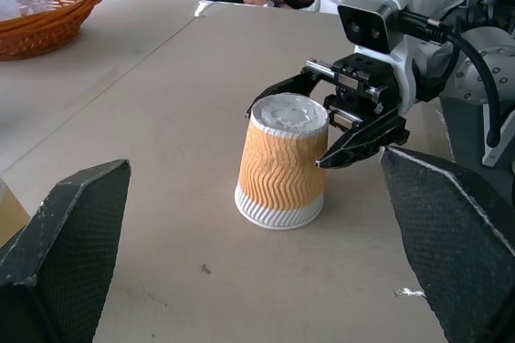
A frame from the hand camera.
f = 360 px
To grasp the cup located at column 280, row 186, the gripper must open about 51 mm.
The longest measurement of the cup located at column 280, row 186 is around 101 mm.
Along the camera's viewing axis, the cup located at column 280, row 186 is 252 mm out.
